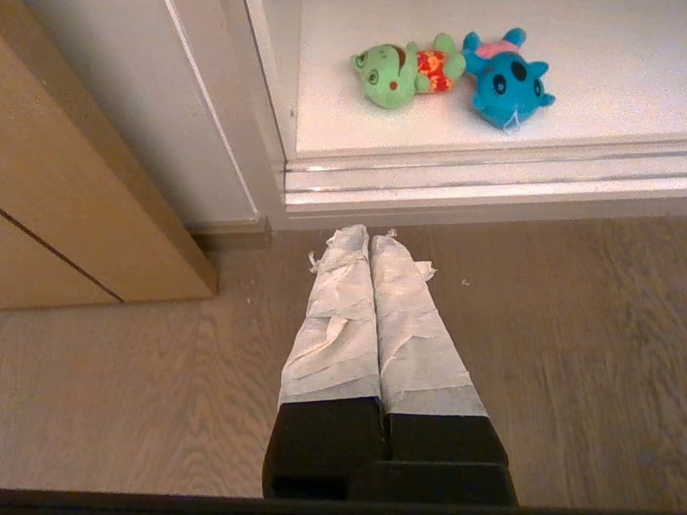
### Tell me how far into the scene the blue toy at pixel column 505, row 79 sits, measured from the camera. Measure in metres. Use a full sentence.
The estimated depth of the blue toy at pixel column 505, row 79 from the camera is 0.751 m.

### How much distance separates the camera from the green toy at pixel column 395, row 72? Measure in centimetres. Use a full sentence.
The distance between the lens and the green toy at pixel column 395, row 72 is 77.6 cm.

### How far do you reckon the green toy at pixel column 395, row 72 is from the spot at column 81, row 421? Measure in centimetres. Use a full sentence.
The 3D distance between the green toy at pixel column 395, row 72 and the spot at column 81, row 421 comes to 76.4 cm.

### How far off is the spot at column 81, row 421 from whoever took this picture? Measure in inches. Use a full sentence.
Seen from the camera, the spot at column 81, row 421 lies at a depth of 28.1 in.

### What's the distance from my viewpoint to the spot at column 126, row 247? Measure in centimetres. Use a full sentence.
The distance between the lens and the spot at column 126, row 247 is 59.2 cm.

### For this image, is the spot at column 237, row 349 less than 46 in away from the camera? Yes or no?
Yes.

